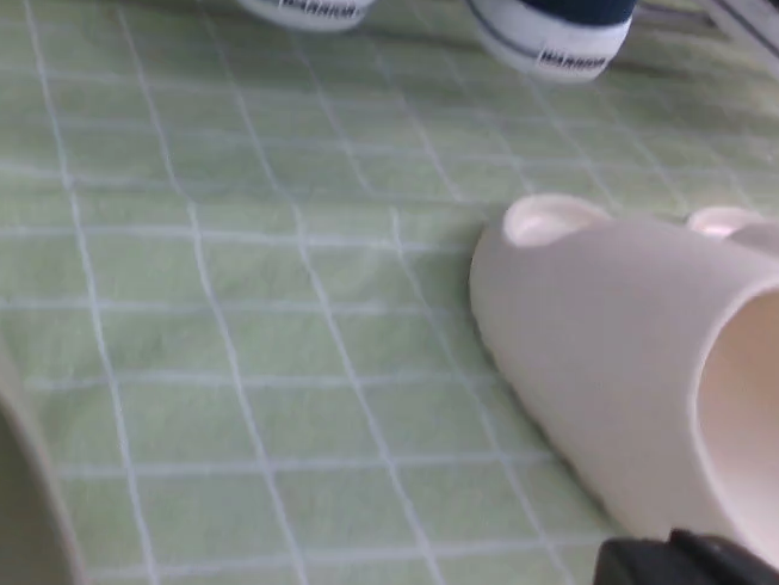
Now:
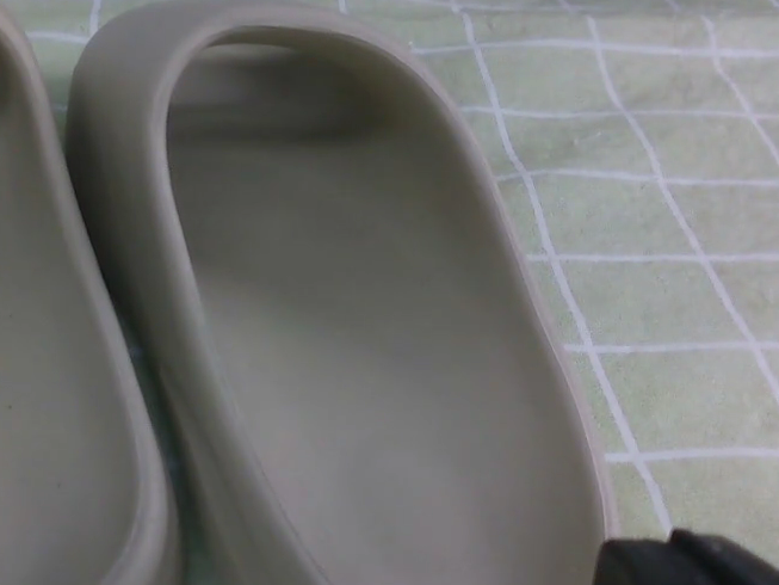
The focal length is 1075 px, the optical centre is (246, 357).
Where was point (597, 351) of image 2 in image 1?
[157, 574]
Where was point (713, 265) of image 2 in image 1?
[273, 473]
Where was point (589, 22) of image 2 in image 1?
[193, 201]
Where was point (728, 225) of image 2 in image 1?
[291, 427]
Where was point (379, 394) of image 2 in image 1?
out of view
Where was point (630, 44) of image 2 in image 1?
[227, 228]
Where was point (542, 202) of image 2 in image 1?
[125, 408]
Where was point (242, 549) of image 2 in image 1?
out of view
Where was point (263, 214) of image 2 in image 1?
out of view
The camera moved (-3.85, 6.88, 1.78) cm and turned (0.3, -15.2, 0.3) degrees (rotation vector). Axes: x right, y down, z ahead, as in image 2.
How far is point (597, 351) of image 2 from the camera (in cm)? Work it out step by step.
Same point in image 1: (157, 574)
Lens distortion: small
Corrected for the turn = (157, 574) rotated by (-0.3, 15.2, -0.3) degrees = (446, 583)
Shift in y = 583 - 351 = 232 px
Pixels from centre = 583 - 357 = 226 px
Depth = (focal length * move down - pixels from centre * move ahead) / shift = (1075 * 6.88 - 226 * 1.78) / 232 = (7396 - 402.28) / 232 = 6993.72 / 232 = 30.1 cm
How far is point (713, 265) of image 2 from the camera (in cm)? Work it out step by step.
Same point in image 1: (273, 473)
Lens distortion: small
Corrected for the turn = (273, 473) rotated by (-0.3, 15.2, -0.3) degrees = (568, 483)
Shift in y = 483 - 265 = 218 px
Pixels from centre = 483 - 357 = 126 px
Depth = (focal length * move down - pixels from centre * move ahead) / shift = (1075 * 6.88 - 126 * 1.78) / 218 = (7396 - 224.28) / 218 = 7171.72 / 218 = 32.9 cm
